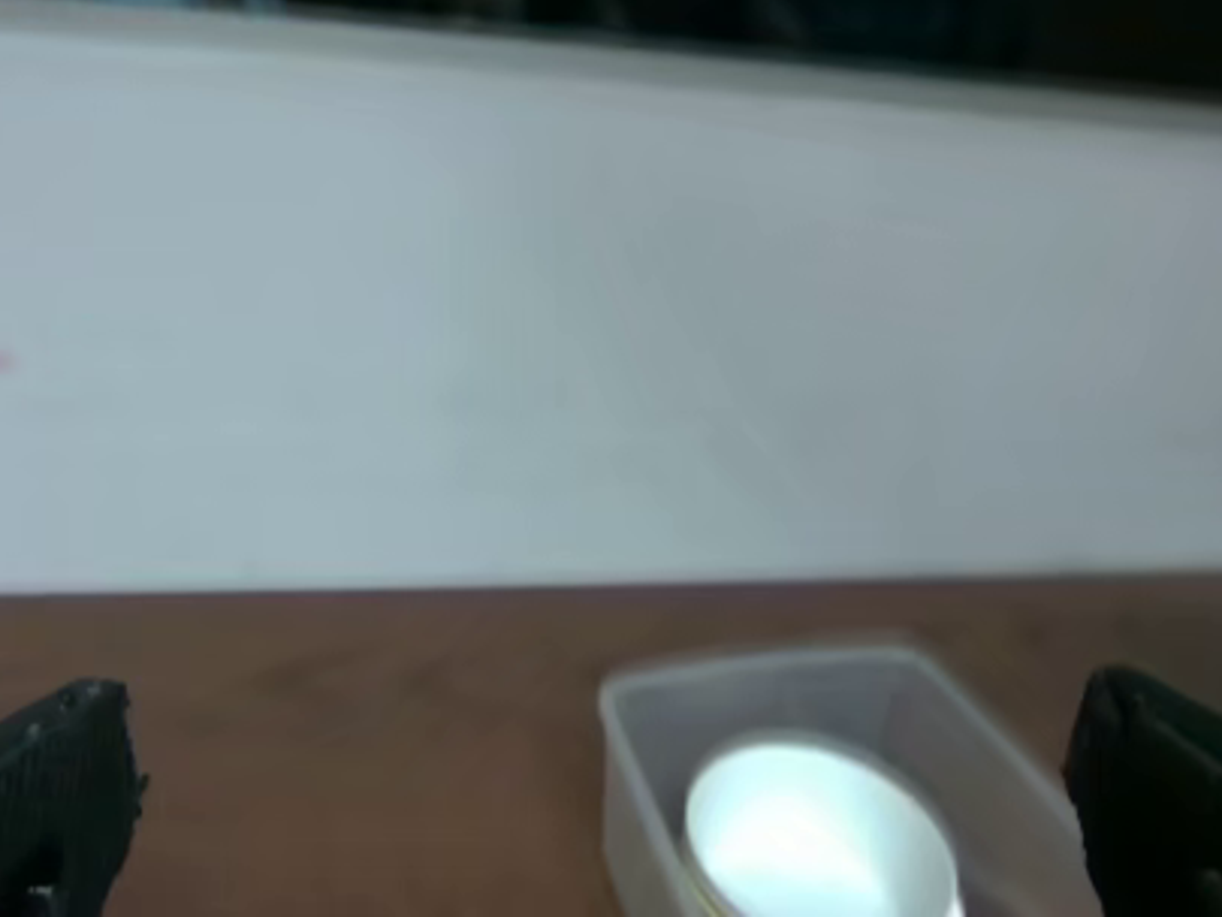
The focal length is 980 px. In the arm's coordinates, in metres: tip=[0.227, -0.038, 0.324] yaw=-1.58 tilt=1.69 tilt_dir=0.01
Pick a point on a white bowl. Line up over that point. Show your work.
White bowl: at (810, 828)
Going straight down, the gripper lands: below the image
Offset right in the image ~ 0.146 m
Offset up in the image ~ 0.292 m
Image right, in the arm's axes = (cos(yaw), sin(yaw)) = (cos(-1.58), sin(-1.58)) = (-0.009, -1.000)
Image up, in the arm's axes = (-sin(yaw), cos(yaw)) = (1.000, -0.009)
Move = offset right * image right + offset up * image up = 0.146 * (-0.009, -1.000) + 0.292 * (1.000, -0.009) = (0.291, -0.149) m
Target = tip + move = (0.227, -0.038) + (0.291, -0.149) = (0.518, -0.187) m
Distance to move = sqrt(0.291**2 + (-0.149)**2) = 0.327 m
Already lined up (within 0.02 m)? 0.327 >= 0.02, so no
